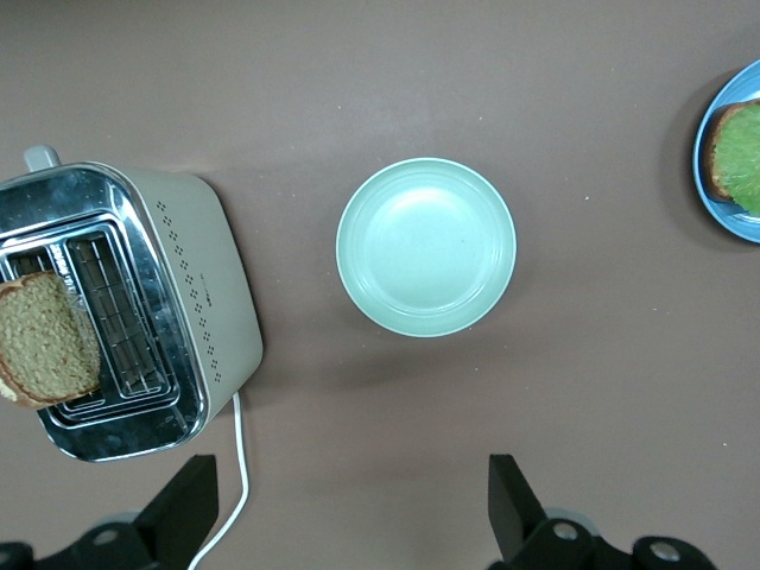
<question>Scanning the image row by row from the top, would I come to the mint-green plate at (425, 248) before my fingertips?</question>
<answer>yes</answer>
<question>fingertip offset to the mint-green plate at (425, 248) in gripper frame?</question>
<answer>5.7cm to the right, 7.7cm up, 37.1cm forward</answer>
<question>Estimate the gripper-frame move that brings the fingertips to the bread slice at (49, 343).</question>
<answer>26.1cm to the left, 0.1cm up, 20.5cm forward</answer>
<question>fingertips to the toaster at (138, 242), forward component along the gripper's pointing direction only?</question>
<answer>20.5cm</answer>
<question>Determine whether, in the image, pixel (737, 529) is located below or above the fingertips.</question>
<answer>below</answer>
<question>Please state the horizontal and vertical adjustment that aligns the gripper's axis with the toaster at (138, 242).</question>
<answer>18.4cm to the left, 8.2cm up</answer>
